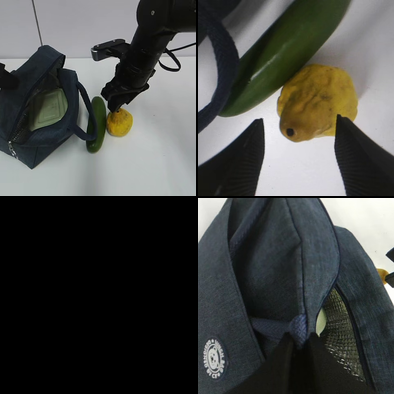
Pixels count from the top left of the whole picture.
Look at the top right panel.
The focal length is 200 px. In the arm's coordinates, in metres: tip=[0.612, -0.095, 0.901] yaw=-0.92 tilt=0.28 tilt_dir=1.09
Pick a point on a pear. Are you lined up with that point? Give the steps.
Pear: pixel (319, 102)
Going straight down, the gripper lands at: (302, 121)
Error right in the picture: about 0.011 m
Error up in the picture: about 0.012 m
Picture right, in the arm's axes = (cos(yaw), sin(yaw)) = (cos(-0.92), sin(-0.92)) = (0.606, -0.796)
Picture up, in the arm's axes = (-sin(yaw), cos(yaw)) = (0.796, 0.606)
Move = error right * picture right + error up * picture up = 0.011 * (0.606, -0.796) + 0.012 * (0.796, 0.606) = (0.016, -0.001) m
New position = tip + move = (0.612, -0.095) + (0.016, -0.001) = (0.628, -0.096) m
Length of the move = sqrt(0.016^2 + (-0.001)^2) = 0.016 m
Lined up (within 0.02 m)? 0.016 < 0.02, so yes
